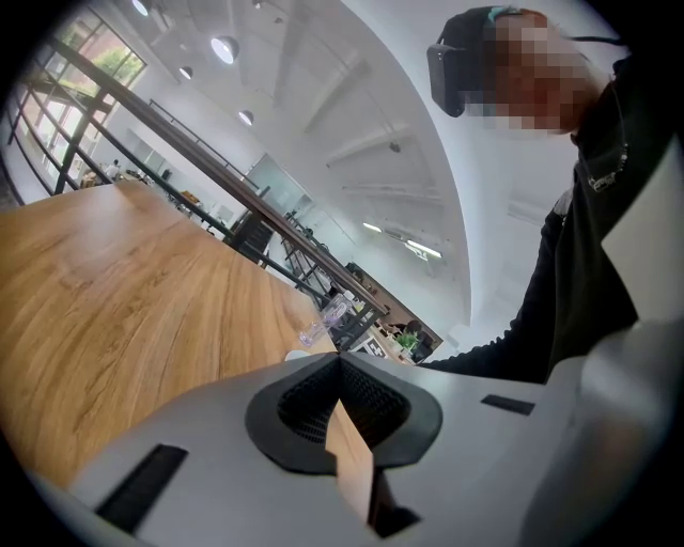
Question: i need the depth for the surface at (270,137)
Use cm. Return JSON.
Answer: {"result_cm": 373}

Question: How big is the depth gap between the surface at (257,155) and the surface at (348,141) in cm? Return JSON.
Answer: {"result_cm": 86}

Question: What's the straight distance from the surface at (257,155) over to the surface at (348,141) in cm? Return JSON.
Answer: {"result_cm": 296}

